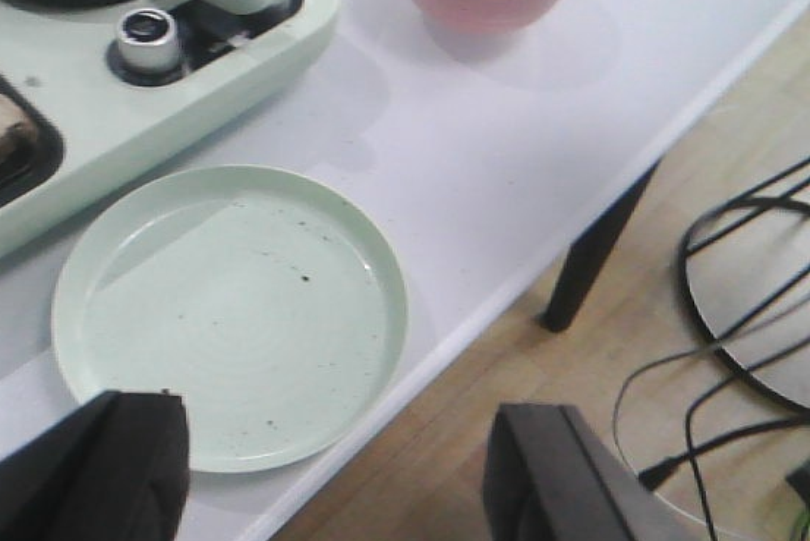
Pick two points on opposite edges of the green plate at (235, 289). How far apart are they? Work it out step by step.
Physical size ≈ 18.2 cm
Edges: (90, 226), (377, 398)
Size in the image = √((377 - 90)² + (398 - 226)²) = 335 px
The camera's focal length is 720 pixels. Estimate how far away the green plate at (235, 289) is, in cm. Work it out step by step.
Distance from the camera = focal length × physical size / size in the image = 720 × 18.2 / 335 = 39.1 cm
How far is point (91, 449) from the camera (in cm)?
9.7
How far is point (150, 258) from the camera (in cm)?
40.6
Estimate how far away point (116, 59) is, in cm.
40.7
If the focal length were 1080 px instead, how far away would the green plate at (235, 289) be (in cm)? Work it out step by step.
Distance from the camera = focal length × physical size / size in the image = 1080 × 18.2 / 335 = 58.7 cm
